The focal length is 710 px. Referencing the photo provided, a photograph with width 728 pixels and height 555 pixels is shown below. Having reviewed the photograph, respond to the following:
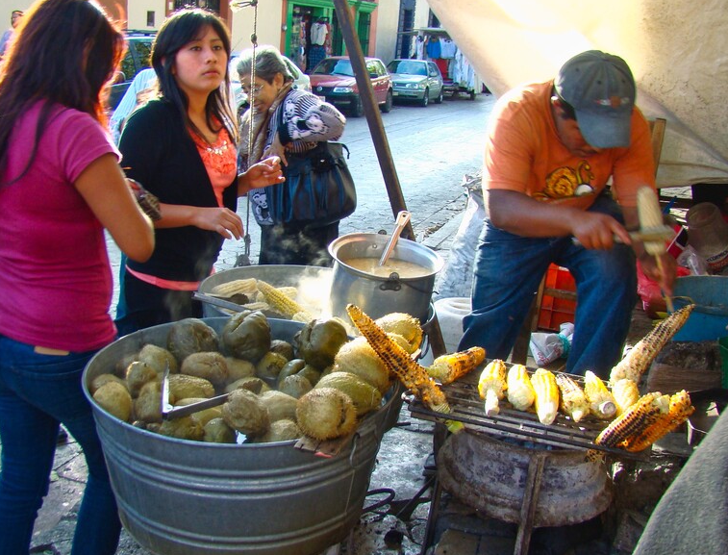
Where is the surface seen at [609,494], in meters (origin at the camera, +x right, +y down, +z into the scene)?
(0.95, 0.84, 2.79)

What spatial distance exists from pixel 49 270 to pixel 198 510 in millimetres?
861

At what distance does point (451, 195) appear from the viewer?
11175mm

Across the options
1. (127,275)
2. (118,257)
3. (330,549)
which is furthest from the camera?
(118,257)

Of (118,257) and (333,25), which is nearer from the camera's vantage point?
(118,257)

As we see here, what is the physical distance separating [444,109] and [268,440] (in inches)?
938

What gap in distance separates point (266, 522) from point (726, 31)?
405 cm

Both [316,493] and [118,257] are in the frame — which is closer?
[316,493]

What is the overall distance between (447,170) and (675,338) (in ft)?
30.4

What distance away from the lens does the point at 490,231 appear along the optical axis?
338 cm

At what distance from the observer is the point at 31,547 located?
9.96ft

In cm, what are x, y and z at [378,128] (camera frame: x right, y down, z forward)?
(8, -82, 394)

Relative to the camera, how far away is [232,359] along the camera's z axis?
8.16ft

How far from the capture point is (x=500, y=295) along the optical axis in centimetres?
337

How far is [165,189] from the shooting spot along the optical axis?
3.05 metres

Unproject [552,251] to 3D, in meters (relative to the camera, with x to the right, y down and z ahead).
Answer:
(0.86, -0.12, 3.27)

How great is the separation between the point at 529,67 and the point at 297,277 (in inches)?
88.8

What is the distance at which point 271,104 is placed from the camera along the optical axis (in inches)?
175

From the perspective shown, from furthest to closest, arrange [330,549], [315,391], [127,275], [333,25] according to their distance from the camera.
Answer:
1. [333,25]
2. [127,275]
3. [330,549]
4. [315,391]

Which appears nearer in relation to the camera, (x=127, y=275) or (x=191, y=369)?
(x=191, y=369)

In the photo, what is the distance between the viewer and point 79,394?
2329mm

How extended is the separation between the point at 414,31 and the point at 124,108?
30.3 meters

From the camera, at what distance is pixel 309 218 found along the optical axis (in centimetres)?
440
